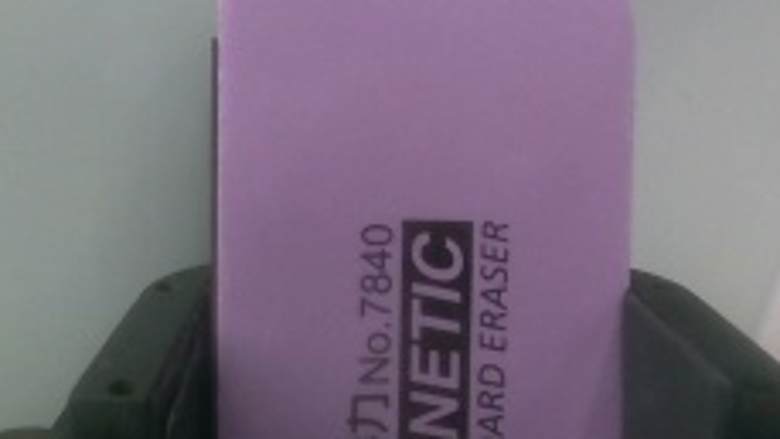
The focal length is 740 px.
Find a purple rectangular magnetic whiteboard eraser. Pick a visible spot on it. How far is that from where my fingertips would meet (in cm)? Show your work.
Where the fingertips would meet: pixel (400, 325), depth ≈ 11.4 cm
Purple rectangular magnetic whiteboard eraser: pixel (424, 66), depth ≈ 8.3 cm
Forward = object depth - fingertip depth = 8.3 - 11.4 = -3.1 cm
Right of the fingertips ≈ 0.0 cm
Down from the fingertips ≈ -3.1 cm
Total distance = √(forward² + right² + down²) = √((-3.1)² + 0.0² + (-3.1)²) = 4.4 cm
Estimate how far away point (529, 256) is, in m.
0.086
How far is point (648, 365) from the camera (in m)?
0.083
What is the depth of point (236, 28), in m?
0.082
